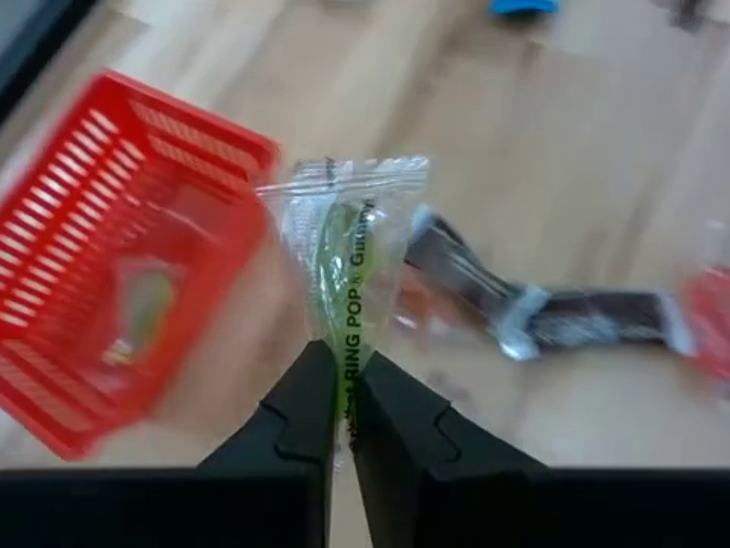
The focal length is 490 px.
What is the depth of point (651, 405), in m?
0.20
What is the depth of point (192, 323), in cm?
23.0
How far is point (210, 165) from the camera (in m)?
0.25
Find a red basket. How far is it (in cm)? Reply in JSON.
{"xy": [145, 174], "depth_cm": 28.0}
